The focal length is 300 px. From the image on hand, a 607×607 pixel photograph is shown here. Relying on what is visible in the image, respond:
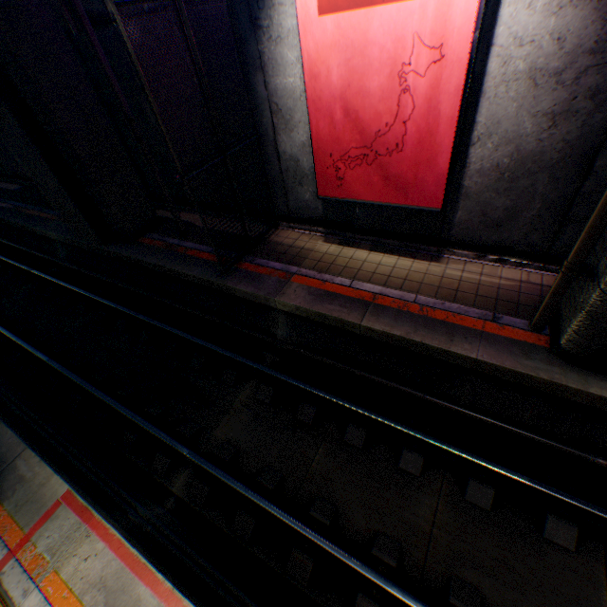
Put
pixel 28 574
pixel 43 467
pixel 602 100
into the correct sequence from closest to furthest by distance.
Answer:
pixel 28 574, pixel 602 100, pixel 43 467

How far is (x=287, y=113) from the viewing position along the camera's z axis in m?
6.66

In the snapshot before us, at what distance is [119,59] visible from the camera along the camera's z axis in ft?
25.7

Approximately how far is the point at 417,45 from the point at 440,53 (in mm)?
349

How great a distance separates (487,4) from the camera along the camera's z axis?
423 centimetres

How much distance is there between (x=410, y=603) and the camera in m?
3.70

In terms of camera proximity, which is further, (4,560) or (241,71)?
(241,71)

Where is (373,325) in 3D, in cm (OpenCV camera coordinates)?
(132, 42, 576)

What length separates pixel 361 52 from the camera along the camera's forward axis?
15.5 feet

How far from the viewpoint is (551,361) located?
4.73m

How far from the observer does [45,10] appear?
6578 mm

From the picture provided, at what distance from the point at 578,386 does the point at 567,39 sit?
15.7 ft

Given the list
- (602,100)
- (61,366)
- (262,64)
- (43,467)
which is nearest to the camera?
(602,100)

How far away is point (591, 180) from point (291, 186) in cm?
589

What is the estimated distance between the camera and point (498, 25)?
169 inches

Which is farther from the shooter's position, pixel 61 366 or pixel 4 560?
pixel 61 366

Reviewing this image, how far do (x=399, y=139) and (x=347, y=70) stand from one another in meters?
1.39

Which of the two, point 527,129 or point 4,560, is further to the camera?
point 527,129

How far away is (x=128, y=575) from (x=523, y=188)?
8.23 meters

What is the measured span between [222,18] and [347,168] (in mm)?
3567

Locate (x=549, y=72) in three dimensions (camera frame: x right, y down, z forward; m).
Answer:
(3.54, -3.32, 4.37)

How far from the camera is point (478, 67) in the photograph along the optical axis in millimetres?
4695

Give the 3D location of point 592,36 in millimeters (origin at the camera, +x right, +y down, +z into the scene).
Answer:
(3782, -3496, 3975)
